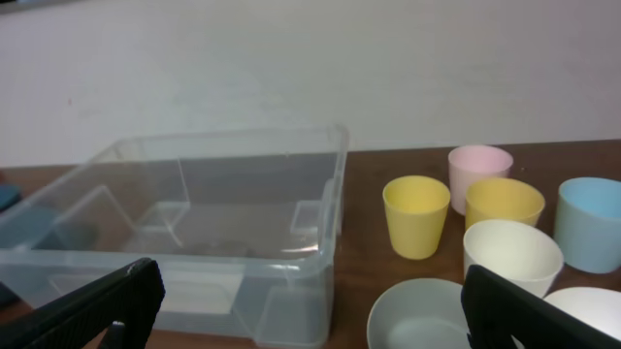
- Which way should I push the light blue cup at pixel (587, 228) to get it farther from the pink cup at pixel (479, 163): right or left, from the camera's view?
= right
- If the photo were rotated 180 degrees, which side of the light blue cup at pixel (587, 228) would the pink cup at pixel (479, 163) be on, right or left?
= right
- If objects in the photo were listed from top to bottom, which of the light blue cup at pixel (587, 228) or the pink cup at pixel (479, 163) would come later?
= the light blue cup
